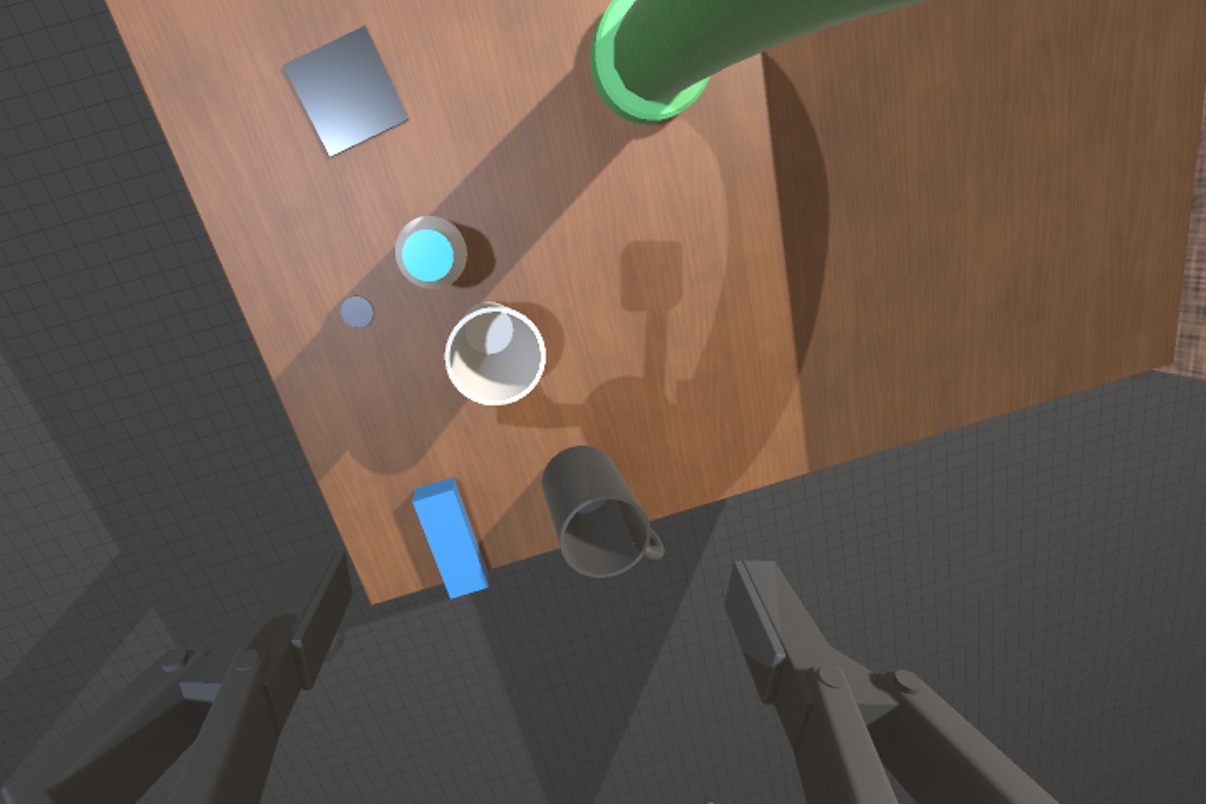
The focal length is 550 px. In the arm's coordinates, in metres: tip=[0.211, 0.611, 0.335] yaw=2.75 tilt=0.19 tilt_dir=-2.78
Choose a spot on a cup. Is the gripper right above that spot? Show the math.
Cup: pixel (494, 354)
Going straight down, the gripper lands at: (487, 342)
Offset right in the image ≈ 0.006 m
Offset up in the image ≈ -0.009 m
Image right, in the arm's axes = (cos(yaw), sin(yaw)) = (cos(2.75), sin(2.75)) = (-0.924, 0.382)
Image up, in the arm's axes = (-sin(yaw), cos(yaw)) = (-0.382, -0.924)
Move = offset right · image right + offset up · image up = 0.006 · (-0.924, 0.382) + (-0.009) · (-0.382, -0.924) = (-0.002, 0.011) m
New position = tip + move = (0.211, 0.611) + (-0.002, 0.011) = (0.209, 0.622) m
Distance to move = √((-0.002)² + 0.011²) = 0.011 m
Lined up (within 0.02 m)? 0.011 < 0.02, so yes
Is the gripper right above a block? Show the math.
Block: pixel (451, 536)
Going straight down, the gripper lands at: (487, 342)
Offset right in the image ≈ -0.035 m
Offset up in the image ≈ -0.169 m
Image right, in the arm's axes = (cos(yaw), sin(yaw)) = (cos(2.75), sin(2.75)) = (-0.924, 0.382)
Image up, in the arm's axes = (-sin(yaw), cos(yaw)) = (-0.382, -0.924)
Move = offset right · image right + offset up · image up = -0.035 · (-0.924, 0.382) + (-0.169) · (-0.382, -0.924) = (0.097, 0.143) m
New position = tip + move = (0.211, 0.611) + (0.097, 0.143) = (0.308, 0.754) m
Distance to move = √(0.097² + 0.143²) = 0.173 m
Lined up (within 0.02 m)? 0.173 ≥ 0.02, so no
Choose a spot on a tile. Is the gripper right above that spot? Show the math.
Tile: pixel (345, 91)
Going straight down, the gripper lands at: (487, 342)
Offset right in the image ≈ -0.100 m
Offset up in the image ≈ 0.184 m
Image right, in the arm's axes = (cos(yaw), sin(yaw)) = (cos(2.75), sin(2.75)) = (-0.924, 0.382)
Image up, in the arm's axes = (-sin(yaw), cos(yaw)) = (-0.382, -0.924)
Move = offset right · image right + offset up · image up = -0.100 · (-0.924, 0.382) + 0.184 · (-0.382, -0.924) = (0.022, -0.208) m
New position = tip + move = (0.211, 0.611) + (0.022, -0.208) = (0.233, 0.403) m
Distance to move = √(0.022² + (-0.208)²) = 0.209 m
Lined up (within 0.02 m)? 0.209 ≥ 0.02, so no
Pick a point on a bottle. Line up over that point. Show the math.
Bottle: pixel (431, 252)
Going straight down, the gripper lands at: (487, 342)
Offset right in the image ≈ -0.037 m
Offset up in the image ≈ 0.078 m
Image right, in the arm's axes = (cos(yaw), sin(yaw)) = (cos(2.75), sin(2.75)) = (-0.924, 0.382)
Image up, in the arm's axes = (-sin(yaw), cos(yaw)) = (-0.382, -0.924)
Move = offset right · image right + offset up · image up = -0.037 · (-0.924, 0.382) + 0.078 · (-0.382, -0.924) = (0.004, -0.086) m
New position = tip + move = (0.211, 0.611) + (0.004, -0.086) = (0.215, 0.525) m
Distance to move = √(0.004² + (-0.086)²) = 0.086 m
Lined up to begin with (within 0.02 m)? 0.086 ≥ 0.02, so no
